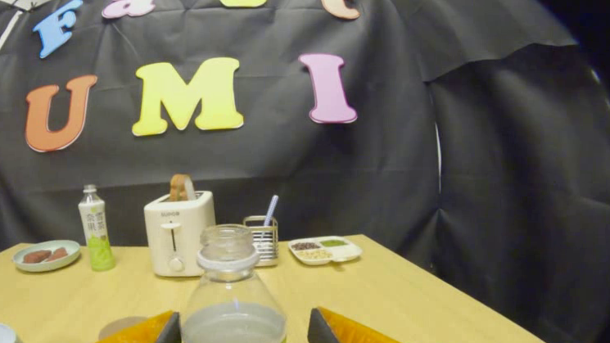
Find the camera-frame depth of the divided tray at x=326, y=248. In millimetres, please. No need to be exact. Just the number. 592
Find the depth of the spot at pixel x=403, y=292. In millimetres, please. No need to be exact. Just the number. 373
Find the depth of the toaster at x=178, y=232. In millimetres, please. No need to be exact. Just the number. 421
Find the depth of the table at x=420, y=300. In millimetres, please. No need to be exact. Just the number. 339
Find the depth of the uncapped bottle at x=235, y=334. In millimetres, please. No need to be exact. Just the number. 99
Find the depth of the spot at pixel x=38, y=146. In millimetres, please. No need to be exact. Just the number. 536
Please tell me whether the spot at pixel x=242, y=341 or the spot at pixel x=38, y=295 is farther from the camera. spot at pixel x=38, y=295
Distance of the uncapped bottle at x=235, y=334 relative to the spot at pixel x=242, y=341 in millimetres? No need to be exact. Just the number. 6
